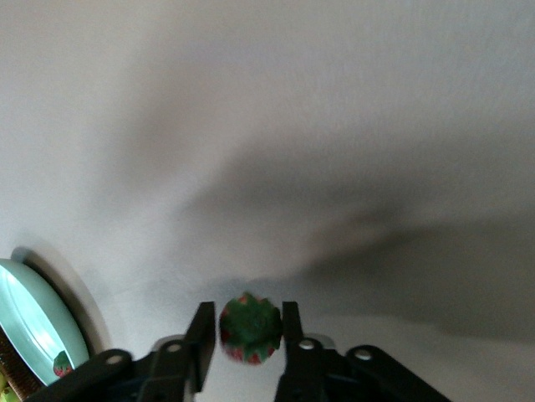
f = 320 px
Shift the hand to face the mint-green plate seen at [33, 322]: how much over and up or down in millimetres? Return JSON. Count left and up as positive.
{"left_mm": 290, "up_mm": -123}

you're the gripper. is the strawberry seen at [248, 329] less than 10 millimetres from your fingertips? Return JSON.
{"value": false}

Ignoring left-right and up-down, how far ahead of the fingers along the gripper's pointing direction is the mint-green plate seen at [33, 322] in millimetres? Return JSON.
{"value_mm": 238}

